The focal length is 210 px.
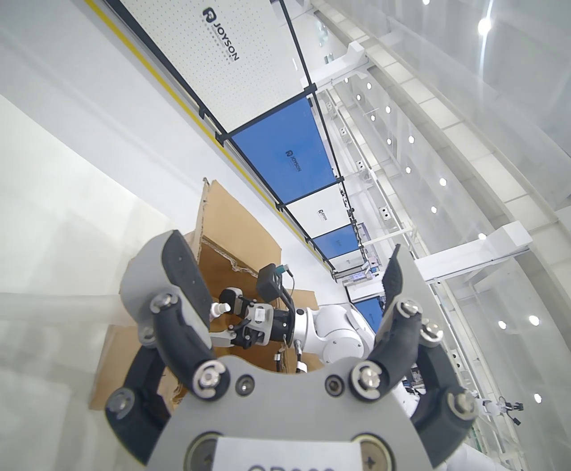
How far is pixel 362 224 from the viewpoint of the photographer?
684.2 cm

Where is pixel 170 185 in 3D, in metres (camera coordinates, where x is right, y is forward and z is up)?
(-0.824, 1.442, 0.346)

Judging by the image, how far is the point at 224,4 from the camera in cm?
144.3

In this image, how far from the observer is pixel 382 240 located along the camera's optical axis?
6.63m

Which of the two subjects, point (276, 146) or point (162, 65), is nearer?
point (162, 65)

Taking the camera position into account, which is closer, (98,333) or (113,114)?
(98,333)

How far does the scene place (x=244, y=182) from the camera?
2.57 meters

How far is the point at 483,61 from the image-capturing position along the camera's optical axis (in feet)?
12.51

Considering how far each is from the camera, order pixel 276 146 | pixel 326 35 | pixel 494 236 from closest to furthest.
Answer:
1. pixel 276 146
2. pixel 494 236
3. pixel 326 35

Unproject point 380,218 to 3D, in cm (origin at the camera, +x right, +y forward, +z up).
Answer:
(295.0, 687.2, 56.4)

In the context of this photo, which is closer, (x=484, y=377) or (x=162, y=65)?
(x=162, y=65)

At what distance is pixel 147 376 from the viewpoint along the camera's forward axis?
7.4 cm

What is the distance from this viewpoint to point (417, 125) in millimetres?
5676

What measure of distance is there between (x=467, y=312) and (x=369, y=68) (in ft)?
25.49

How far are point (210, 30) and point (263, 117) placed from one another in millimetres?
812

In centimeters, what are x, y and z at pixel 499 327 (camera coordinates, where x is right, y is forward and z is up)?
(549.9, 516.7, -241.8)

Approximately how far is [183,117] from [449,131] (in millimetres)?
5866

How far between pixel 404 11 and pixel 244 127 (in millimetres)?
6299

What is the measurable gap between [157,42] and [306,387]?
2413mm

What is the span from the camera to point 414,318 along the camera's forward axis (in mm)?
78

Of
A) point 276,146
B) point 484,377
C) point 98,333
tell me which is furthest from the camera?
point 484,377

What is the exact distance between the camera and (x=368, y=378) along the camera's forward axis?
5.7 cm

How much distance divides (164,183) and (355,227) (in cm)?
348.2
